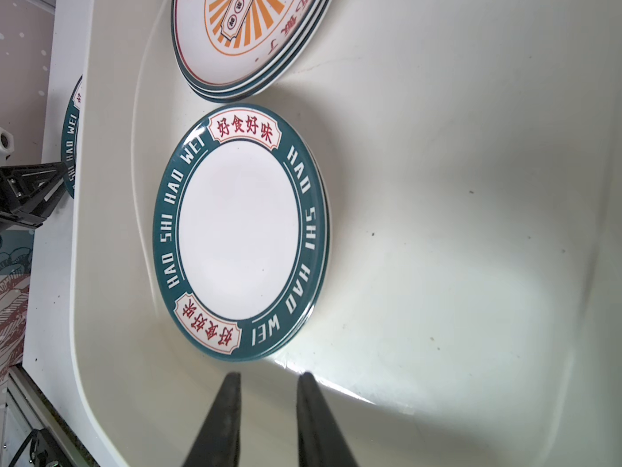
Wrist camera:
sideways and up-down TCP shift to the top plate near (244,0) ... left by 1.6cm, then up by 12.5cm
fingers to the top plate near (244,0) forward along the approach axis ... 23.2cm
